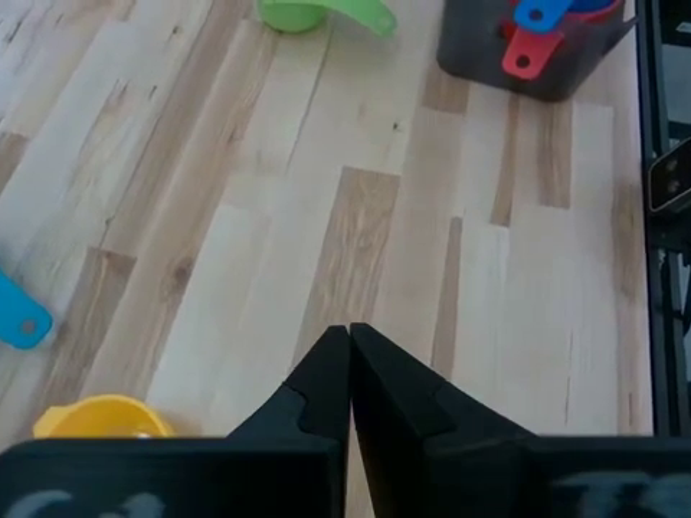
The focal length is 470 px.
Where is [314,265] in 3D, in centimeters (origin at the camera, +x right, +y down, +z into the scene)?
(-2.3, 0.5, 34.2)

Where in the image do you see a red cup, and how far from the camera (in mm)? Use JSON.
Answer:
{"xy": [527, 52], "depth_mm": 376}

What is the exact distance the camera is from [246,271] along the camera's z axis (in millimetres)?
337

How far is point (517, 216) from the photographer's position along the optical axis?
36.7 cm

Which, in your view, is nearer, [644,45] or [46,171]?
[46,171]

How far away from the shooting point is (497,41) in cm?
38.1

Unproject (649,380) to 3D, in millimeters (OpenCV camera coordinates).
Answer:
(198, 80, 320)

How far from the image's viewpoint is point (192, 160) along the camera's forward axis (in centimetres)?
37.5

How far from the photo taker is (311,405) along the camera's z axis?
6.6cm

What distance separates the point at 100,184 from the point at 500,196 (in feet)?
1.04

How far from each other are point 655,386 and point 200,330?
0.996 ft

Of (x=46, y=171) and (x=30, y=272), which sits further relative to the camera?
(x=46, y=171)

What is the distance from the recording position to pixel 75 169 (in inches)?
14.39

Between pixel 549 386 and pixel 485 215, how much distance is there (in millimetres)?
130

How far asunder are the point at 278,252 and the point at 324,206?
0.05 meters

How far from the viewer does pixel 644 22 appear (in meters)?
0.46

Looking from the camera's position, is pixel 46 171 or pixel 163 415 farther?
pixel 46 171

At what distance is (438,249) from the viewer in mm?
352
